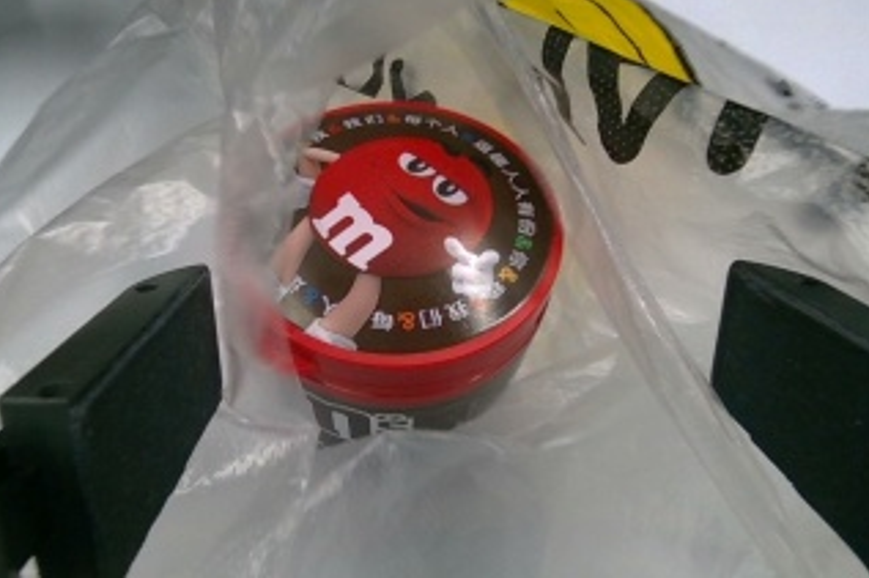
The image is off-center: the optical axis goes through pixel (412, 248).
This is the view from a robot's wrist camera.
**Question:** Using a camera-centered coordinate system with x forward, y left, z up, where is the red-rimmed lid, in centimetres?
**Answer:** (10.7, -0.2, 0.1)

